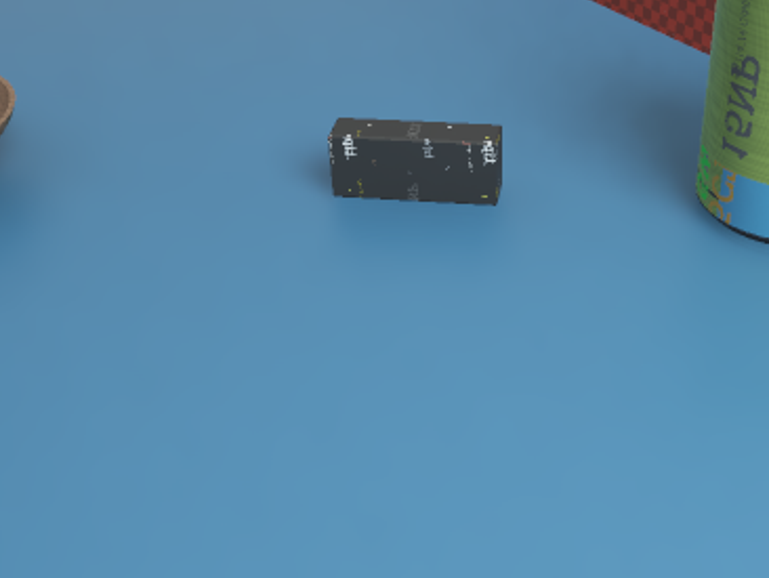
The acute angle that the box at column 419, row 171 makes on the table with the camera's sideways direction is 11°.
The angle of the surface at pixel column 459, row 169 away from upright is 0°.
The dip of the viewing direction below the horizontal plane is 34°.
